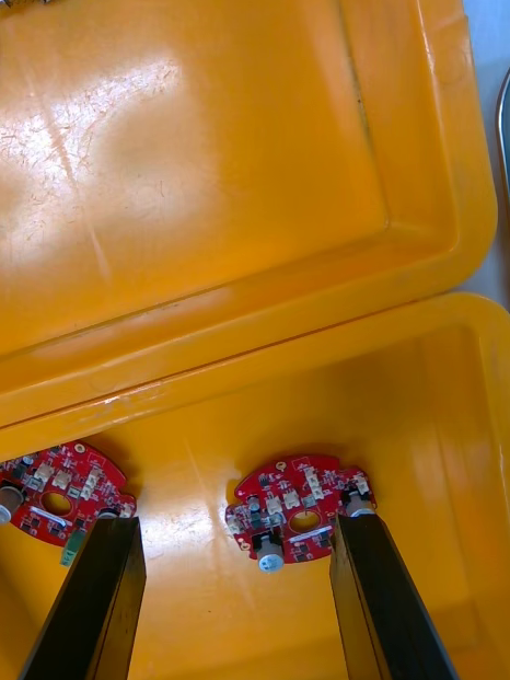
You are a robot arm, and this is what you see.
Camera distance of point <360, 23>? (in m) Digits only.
0.188
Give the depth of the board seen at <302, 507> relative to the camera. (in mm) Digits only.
266
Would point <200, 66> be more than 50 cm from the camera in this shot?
No.
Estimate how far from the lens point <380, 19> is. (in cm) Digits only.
16.8
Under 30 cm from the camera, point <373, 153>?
Yes.
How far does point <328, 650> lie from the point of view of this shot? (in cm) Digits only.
31.8
